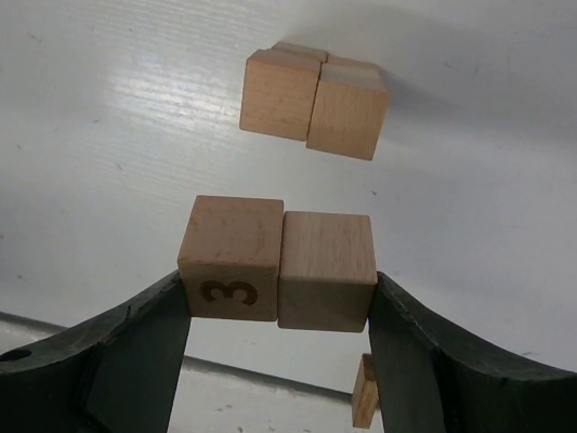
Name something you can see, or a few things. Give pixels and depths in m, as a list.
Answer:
- tower (315, 102): 0.178 m

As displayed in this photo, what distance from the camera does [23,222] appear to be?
32.8 centimetres

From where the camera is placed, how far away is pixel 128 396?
93 millimetres

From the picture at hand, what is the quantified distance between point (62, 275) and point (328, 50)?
273 mm

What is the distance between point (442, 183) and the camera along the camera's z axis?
0.282m

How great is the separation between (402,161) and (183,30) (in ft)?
0.514

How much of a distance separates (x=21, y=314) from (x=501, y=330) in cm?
40.9

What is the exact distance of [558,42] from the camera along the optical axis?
0.780ft

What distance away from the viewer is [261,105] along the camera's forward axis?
0.590 feet

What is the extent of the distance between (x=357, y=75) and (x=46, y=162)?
23.0 centimetres

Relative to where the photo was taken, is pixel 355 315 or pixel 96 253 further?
pixel 96 253

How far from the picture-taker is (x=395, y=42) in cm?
24.6

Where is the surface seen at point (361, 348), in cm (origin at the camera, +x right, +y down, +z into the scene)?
(6.1, 11.1, 35.5)

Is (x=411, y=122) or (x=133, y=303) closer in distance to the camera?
(x=133, y=303)

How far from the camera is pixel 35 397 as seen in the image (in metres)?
0.061

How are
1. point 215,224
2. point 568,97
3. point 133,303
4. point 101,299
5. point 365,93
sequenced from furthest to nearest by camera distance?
point 101,299 → point 568,97 → point 365,93 → point 215,224 → point 133,303

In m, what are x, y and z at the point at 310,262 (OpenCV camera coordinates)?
(0.007, 0.014, 0.131)

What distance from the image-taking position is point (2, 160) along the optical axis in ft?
0.999
